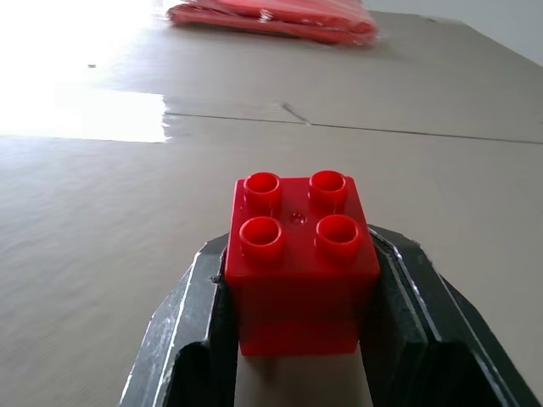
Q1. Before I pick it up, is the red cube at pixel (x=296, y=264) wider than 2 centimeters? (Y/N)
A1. Y

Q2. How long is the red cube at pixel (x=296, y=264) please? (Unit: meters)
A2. 0.045

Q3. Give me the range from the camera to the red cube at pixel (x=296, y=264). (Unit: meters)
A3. 0.067

